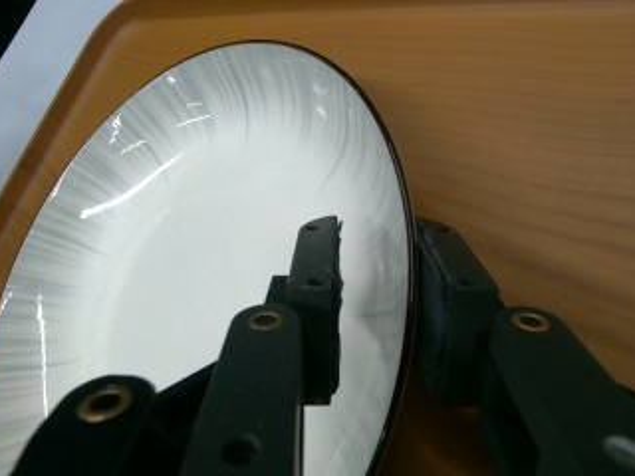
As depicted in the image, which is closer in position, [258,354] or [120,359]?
[258,354]

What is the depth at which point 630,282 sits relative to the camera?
95 millimetres

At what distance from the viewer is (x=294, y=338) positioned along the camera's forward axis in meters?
0.07

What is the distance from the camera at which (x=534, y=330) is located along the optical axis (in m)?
0.07

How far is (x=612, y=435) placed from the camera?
1.88 inches

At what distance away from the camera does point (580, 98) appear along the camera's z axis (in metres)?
0.12

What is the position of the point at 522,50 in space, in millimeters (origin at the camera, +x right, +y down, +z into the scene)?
(63, -57, 128)

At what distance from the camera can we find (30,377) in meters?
0.17

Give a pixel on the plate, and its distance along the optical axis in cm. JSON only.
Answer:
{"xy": [193, 229], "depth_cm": 17.6}

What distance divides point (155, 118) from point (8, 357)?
0.11m

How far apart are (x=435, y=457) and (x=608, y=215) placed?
0.07 m

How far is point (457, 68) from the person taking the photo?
0.14m

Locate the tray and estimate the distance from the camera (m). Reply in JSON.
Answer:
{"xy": [612, 119], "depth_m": 0.108}

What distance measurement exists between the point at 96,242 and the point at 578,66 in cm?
19.1

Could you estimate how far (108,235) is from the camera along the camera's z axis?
0.626ft

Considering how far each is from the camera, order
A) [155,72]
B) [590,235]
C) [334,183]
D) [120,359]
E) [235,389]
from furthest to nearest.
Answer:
[155,72], [120,359], [334,183], [590,235], [235,389]

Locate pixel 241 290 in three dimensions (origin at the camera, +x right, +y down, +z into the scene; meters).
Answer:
(-0.027, 0.019, 0.154)

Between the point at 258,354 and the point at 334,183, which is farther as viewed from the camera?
the point at 334,183

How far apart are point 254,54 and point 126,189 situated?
0.09 metres
